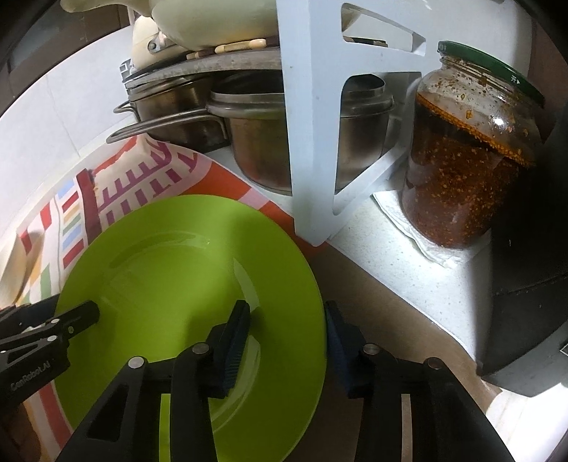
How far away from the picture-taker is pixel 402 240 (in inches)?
6.19

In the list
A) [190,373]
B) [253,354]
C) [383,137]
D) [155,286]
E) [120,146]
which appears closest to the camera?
[190,373]

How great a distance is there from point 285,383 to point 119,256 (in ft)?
0.532

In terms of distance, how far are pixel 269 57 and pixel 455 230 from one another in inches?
6.05

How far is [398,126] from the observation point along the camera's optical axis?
0.670 ft

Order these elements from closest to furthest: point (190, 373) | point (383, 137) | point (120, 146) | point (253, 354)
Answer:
1. point (190, 373)
2. point (253, 354)
3. point (383, 137)
4. point (120, 146)

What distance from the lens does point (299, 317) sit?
0.352 ft

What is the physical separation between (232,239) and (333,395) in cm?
11.7

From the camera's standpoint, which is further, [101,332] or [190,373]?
[101,332]

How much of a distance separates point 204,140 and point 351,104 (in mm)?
188

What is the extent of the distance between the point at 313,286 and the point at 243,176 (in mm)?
141

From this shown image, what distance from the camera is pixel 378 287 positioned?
0.134 meters

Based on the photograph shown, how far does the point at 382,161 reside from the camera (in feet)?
0.583

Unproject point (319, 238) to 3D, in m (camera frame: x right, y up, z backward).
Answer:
(0.022, -0.004, -0.137)

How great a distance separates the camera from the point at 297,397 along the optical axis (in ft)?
0.263

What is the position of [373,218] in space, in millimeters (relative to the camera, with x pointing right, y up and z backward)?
(72, 11, -173)

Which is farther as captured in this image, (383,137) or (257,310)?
(383,137)

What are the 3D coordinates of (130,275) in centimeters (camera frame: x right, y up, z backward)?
(-12.2, -3.3, -14.5)

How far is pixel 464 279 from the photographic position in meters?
0.128

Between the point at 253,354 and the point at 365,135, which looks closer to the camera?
the point at 253,354

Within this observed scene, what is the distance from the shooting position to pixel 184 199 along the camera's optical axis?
0.560 feet

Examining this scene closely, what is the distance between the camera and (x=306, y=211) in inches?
4.62

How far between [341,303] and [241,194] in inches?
5.03
